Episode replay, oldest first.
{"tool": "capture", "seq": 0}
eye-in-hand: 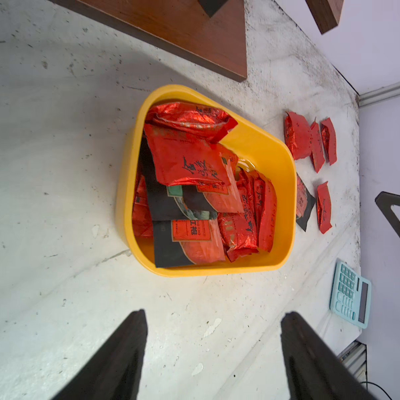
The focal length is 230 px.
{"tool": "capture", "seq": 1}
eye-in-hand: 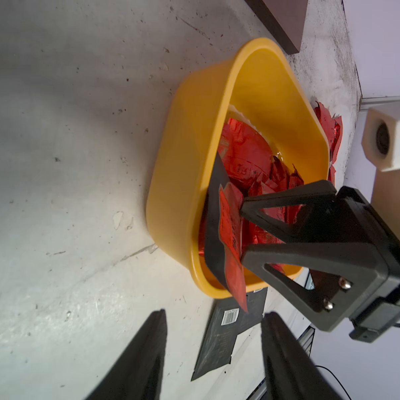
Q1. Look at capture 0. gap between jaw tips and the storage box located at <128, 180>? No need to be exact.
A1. 122 millimeters

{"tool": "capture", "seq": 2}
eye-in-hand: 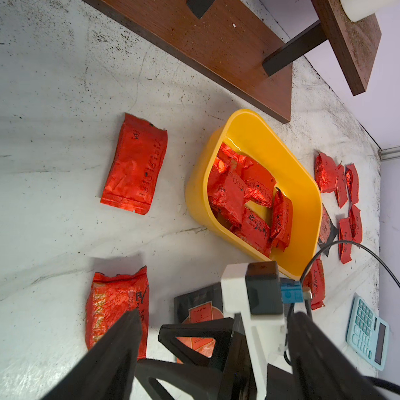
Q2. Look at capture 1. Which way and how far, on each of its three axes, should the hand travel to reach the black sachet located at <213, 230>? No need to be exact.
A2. 2 millimeters to the left / 17 millimeters up / 40 millimeters forward

